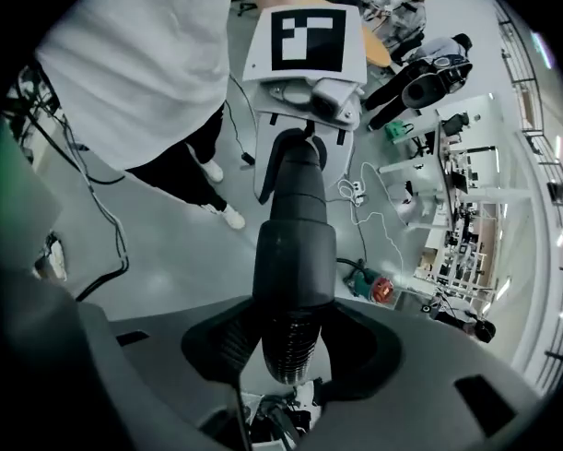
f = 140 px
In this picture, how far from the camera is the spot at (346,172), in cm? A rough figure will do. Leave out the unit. 133
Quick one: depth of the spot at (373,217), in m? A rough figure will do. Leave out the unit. 1.50
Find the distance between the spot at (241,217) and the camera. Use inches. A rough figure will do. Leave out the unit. 43
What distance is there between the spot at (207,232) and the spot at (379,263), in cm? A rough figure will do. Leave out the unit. 206
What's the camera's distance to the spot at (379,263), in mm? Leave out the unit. 1619
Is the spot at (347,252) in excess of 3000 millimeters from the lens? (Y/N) N
